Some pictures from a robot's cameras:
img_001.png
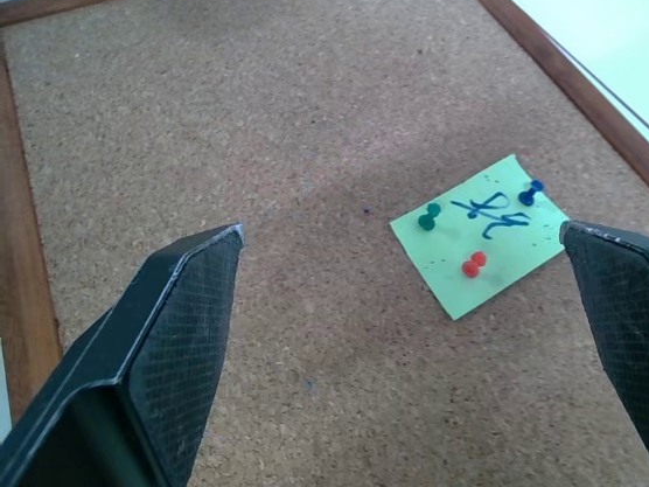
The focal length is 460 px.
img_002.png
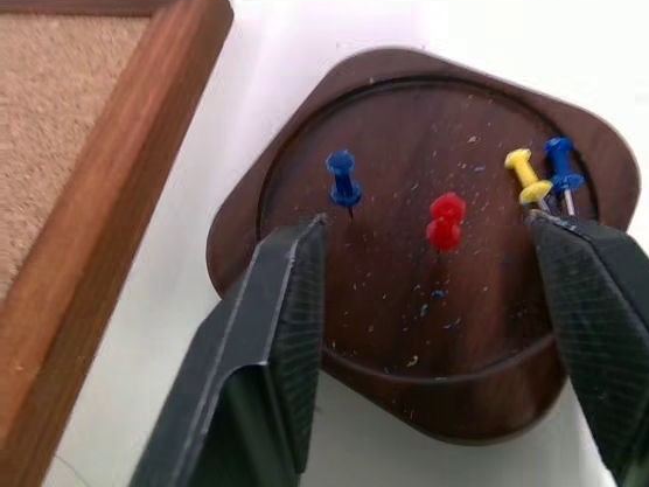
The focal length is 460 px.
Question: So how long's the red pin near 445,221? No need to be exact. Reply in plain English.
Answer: Physically, the red pin near 445,221 is about 14 millimetres in length.

